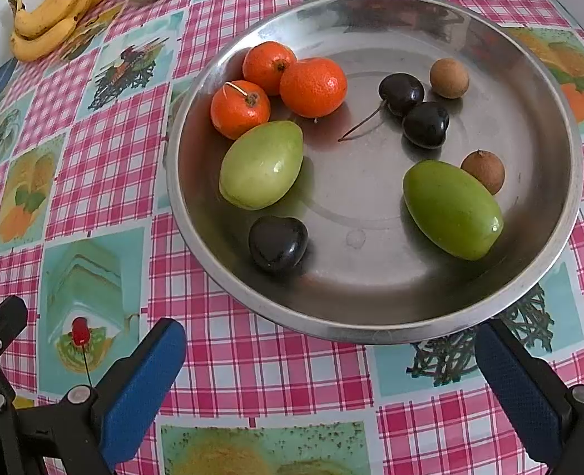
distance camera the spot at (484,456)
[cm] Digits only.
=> 12.1
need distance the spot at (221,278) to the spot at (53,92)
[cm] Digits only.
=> 37.5
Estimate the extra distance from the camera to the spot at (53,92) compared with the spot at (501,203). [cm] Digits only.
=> 16.1
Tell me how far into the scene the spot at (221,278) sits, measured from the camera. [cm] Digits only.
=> 15.2
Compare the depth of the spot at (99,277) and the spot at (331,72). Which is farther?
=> spot at (99,277)
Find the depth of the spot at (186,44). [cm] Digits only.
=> 27.6
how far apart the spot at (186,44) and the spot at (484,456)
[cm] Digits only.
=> 38.1
